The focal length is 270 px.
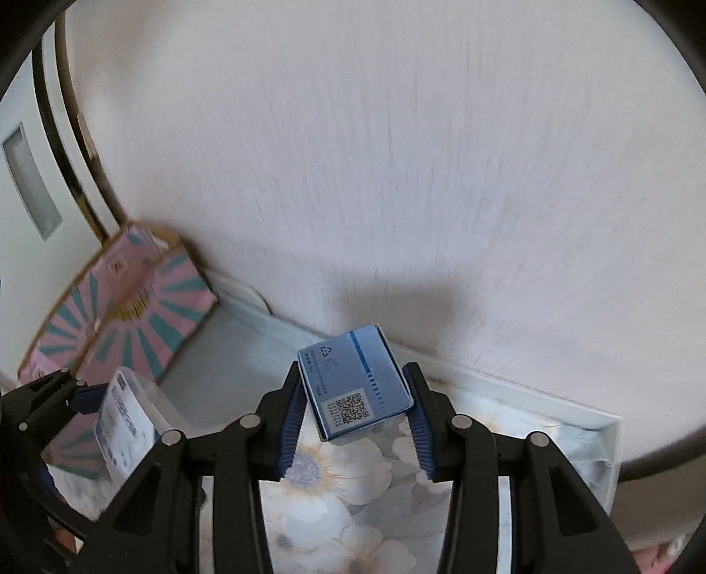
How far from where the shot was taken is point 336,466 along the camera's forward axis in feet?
0.68

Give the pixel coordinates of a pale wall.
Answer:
[396, 154]

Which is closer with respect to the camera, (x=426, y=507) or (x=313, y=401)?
(x=313, y=401)

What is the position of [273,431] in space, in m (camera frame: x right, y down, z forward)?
(-0.024, 0.041, 0.071)

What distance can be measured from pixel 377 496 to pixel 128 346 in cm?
29.9

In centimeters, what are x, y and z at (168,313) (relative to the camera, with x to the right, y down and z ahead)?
(-21.6, 2.4, 26.6)

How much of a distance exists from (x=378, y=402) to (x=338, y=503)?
0.17m

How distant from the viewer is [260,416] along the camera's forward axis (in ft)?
0.25

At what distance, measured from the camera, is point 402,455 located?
0.21m

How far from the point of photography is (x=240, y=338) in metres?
0.30

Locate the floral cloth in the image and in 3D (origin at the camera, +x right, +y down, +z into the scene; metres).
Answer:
(335, 491), at (-0.015, 0.172, 0.191)

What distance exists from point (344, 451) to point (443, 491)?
9.7cm

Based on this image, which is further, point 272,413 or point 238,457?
point 272,413

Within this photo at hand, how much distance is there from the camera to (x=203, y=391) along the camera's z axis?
0.843 ft

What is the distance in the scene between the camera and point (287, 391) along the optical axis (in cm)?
9.3

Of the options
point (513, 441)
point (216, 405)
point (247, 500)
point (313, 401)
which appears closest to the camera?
point (247, 500)

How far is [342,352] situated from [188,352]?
0.900 feet

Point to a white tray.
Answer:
(609,437)

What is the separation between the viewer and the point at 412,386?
97mm

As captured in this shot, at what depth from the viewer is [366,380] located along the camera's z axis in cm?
9.8

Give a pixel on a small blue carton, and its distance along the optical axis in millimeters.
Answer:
[354, 387], 97 millimeters
